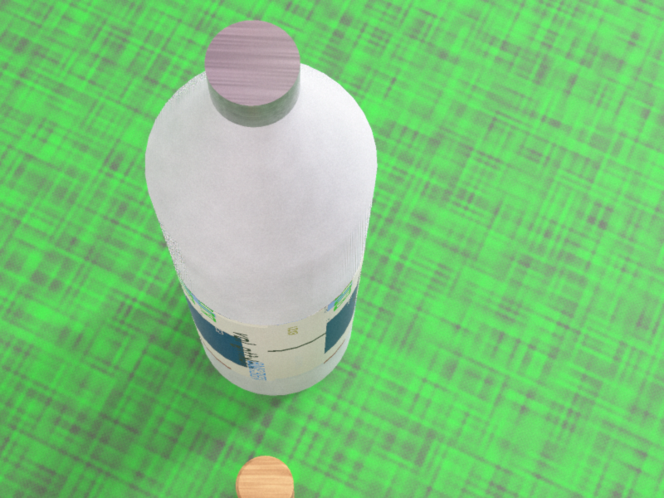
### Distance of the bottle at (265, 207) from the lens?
39.4cm

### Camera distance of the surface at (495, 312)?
65.3cm

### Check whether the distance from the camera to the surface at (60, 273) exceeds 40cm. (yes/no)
yes

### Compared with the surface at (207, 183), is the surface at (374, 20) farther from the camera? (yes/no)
yes

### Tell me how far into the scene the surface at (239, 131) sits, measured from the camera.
36.8cm

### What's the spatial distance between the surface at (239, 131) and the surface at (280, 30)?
3.6cm

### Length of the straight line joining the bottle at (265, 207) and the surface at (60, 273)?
29.5cm

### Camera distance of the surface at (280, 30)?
35.8cm

